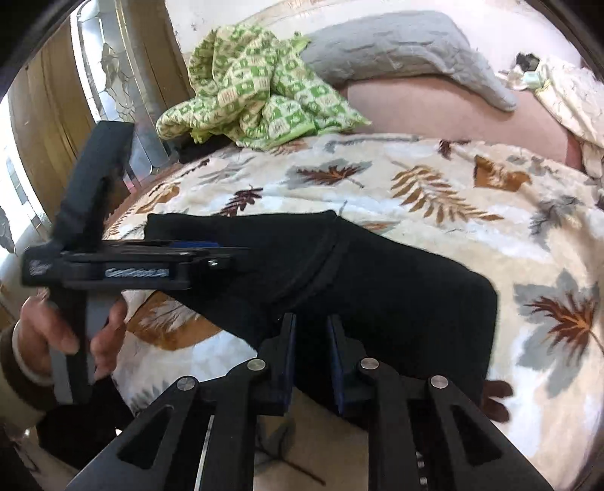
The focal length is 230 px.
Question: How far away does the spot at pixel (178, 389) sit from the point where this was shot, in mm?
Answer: About 61 mm from the camera.

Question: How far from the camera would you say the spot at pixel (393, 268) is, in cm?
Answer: 14.0 cm from the camera.

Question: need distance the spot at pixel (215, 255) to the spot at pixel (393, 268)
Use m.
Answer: Around 0.120 m, point to point.

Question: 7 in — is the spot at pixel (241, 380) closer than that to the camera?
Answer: yes

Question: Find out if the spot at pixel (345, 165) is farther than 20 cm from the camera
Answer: yes

